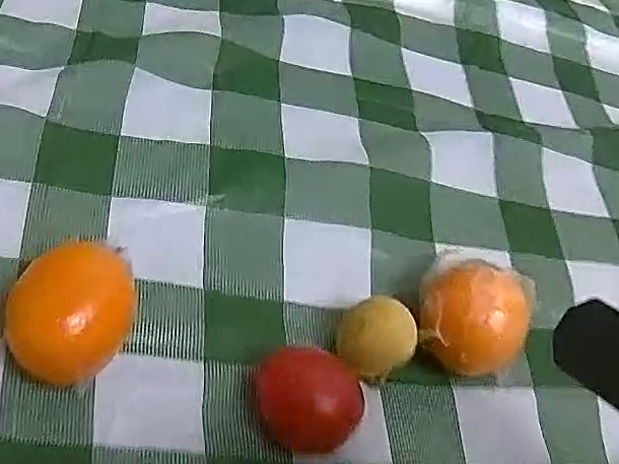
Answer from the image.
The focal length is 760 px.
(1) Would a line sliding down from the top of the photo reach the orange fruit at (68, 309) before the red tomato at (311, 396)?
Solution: yes
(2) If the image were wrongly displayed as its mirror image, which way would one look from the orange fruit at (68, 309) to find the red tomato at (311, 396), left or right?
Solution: left
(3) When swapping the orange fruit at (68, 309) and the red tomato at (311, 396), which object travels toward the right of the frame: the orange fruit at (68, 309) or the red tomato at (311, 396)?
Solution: the orange fruit
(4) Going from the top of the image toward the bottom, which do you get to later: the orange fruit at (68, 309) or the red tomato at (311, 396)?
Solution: the red tomato
